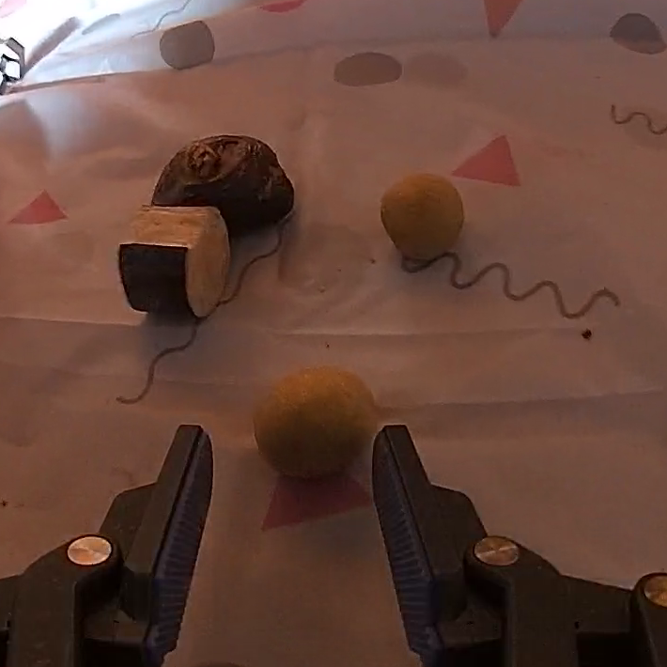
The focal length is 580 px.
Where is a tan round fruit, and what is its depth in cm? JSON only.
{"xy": [316, 421], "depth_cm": 12.7}
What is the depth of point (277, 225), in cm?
20.1
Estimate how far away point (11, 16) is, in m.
0.407
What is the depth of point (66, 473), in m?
0.150
